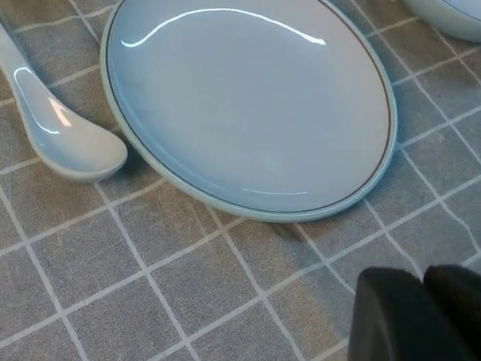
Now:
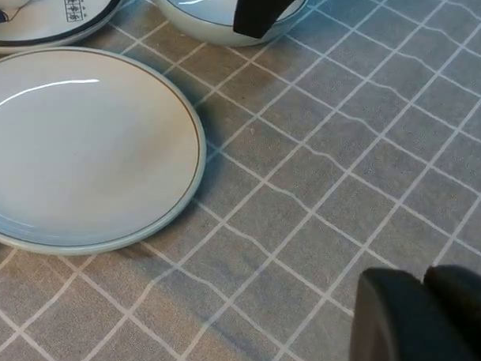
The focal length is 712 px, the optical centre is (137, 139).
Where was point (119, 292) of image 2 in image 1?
[259, 269]
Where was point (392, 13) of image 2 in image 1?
out of view
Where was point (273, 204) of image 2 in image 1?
[444, 229]
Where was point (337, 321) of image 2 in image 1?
out of view
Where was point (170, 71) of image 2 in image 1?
[371, 37]
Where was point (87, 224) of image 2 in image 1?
[245, 181]
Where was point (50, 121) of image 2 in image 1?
[232, 48]
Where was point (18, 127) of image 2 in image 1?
[198, 44]
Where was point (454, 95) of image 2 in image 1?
out of view
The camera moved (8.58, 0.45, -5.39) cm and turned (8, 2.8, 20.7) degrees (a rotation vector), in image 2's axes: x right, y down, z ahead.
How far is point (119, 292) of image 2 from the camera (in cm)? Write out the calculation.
In image 1: (259, 269)
Lens distortion: small
Corrected for the turn = (259, 269) rotated by (-8, -2.8, -20.7) degrees = (284, 324)
Parallax in x = 284 - 119 = 165 px
Pixels from centre = 284 - 137 = 147 px
Depth = (focal length * move right - pixels from centre * move ahead) / parallax = (712 * 8.58 - 147 * (-5.39)) / 165 = (6108.96 - (-792.33)) / 165 = 6901.29 / 165 = 41.8 cm
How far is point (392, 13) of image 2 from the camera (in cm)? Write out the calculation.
In image 1: out of view, so can't triangulate
Depth by eye ≈ 62.8 cm
